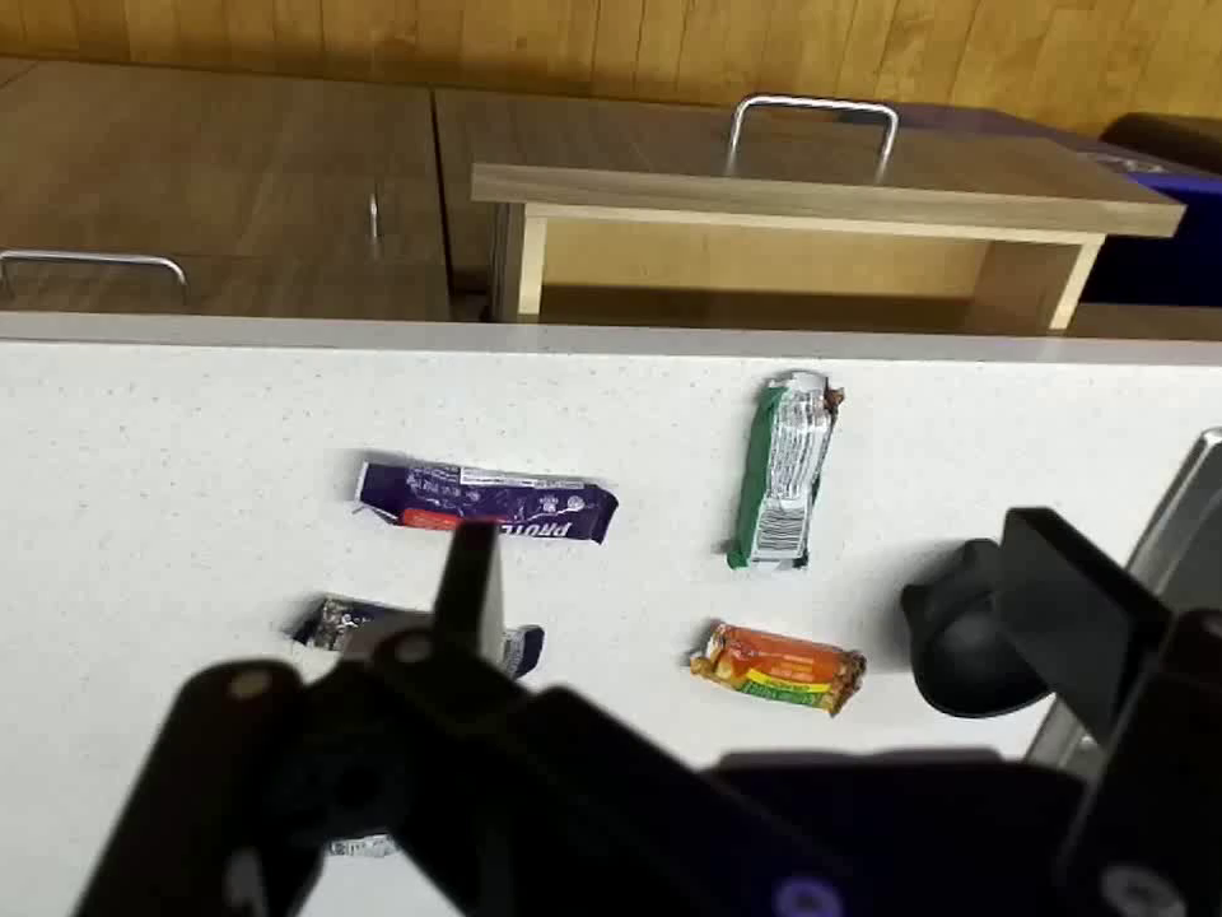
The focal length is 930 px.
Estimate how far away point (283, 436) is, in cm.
50.0
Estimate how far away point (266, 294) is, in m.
0.597
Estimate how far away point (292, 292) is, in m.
0.601
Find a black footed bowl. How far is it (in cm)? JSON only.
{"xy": [968, 655], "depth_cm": 60.4}
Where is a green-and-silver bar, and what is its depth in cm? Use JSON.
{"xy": [787, 470], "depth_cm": 53.5}
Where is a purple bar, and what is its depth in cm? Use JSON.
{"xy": [484, 493], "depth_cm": 52.0}
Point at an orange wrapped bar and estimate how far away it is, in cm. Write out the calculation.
Location: (777, 668)
Edges: (767, 700), (783, 634)
Apparent span = sqrt((783 - 767)^2 + (700 - 634)^2) = 68 px
Actual span: about 4.6 cm
Distance = focal length * actual span / apparent span = 930 * 4.6 / 68 = 62.9 cm
